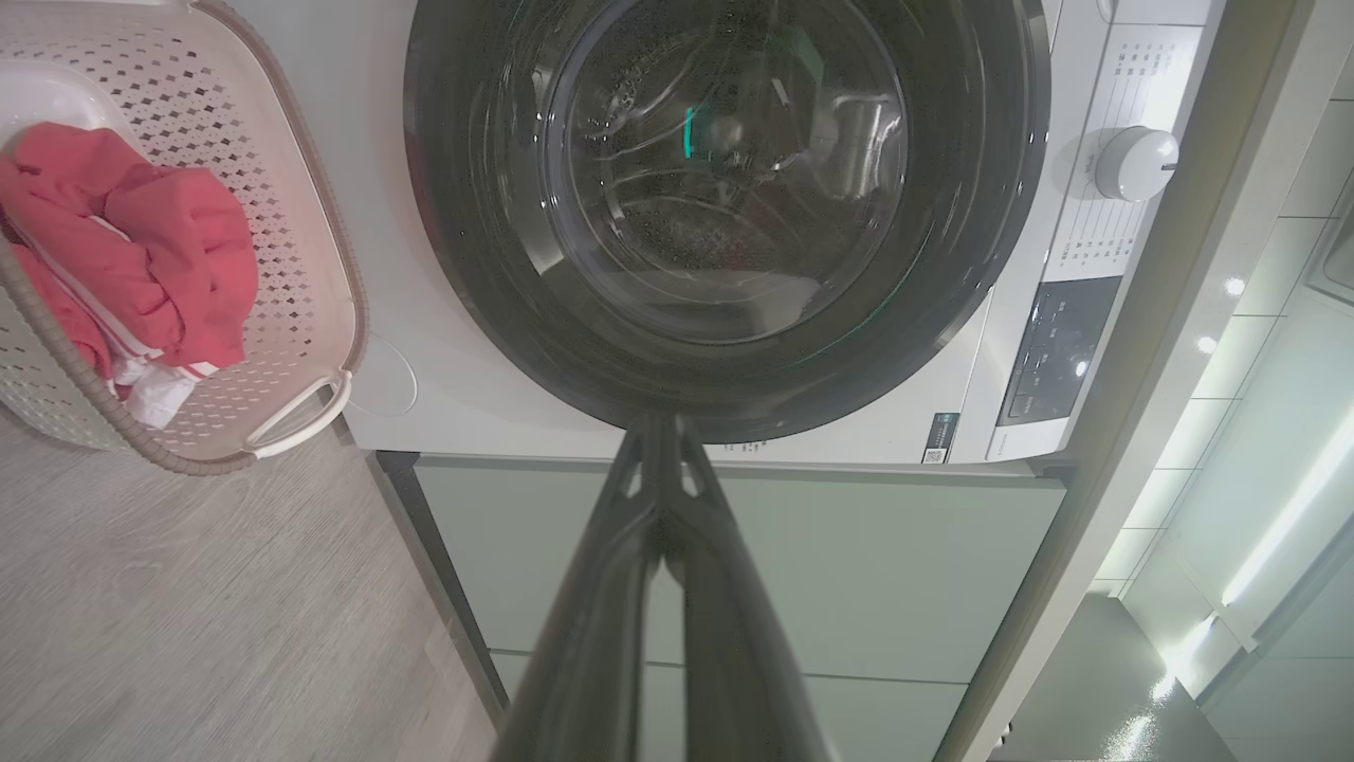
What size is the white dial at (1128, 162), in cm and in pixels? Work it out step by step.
Physical size ~ 6.0 cm
Opposite edges: (1100, 156), (1174, 172)
Size in the image = sqrt((1174 - 1100)**2 + (172 - 156)**2) = 76 px
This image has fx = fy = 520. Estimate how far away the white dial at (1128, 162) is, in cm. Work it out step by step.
Distance from the camera = focal length * physical size / size in the image = 520 * 6.0 / 76 = 41.1 cm
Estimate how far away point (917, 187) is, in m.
0.415
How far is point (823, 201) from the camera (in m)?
0.452
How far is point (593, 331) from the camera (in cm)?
50.2
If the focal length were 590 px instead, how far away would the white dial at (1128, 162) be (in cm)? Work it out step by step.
Distance from the camera = focal length * physical size / size in the image = 590 * 6.0 / 76 = 46.6 cm
